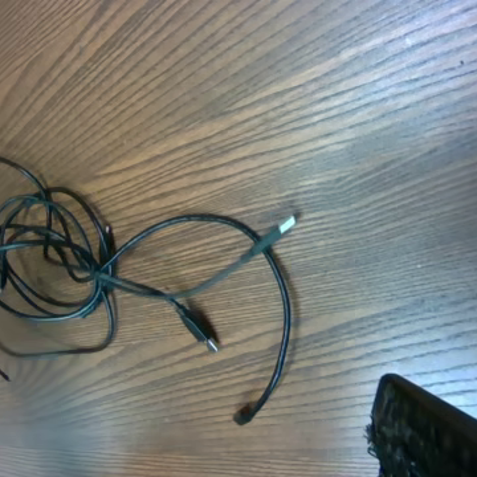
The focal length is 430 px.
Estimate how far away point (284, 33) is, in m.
0.277
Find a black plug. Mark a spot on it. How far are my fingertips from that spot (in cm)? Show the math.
Where the fingertips would meet: at (180, 394), depth ≈ 9.5 cm
Black plug: at (195, 322), depth ≈ 36.8 cm
Forward = object depth - fingertip depth = 36.8 - 9.5 = 27.3 cm
Right of the fingertips ≈ 1.2 cm
Down from the fingertips ≈ 3.9 cm
Straight-line distance = sqrt(forward^2 + right^2 + down^2) = sqrt(27.3^2 + 1.2^2 + 3.9^2) = 27.6 cm
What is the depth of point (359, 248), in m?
0.287
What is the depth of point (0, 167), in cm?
45.5
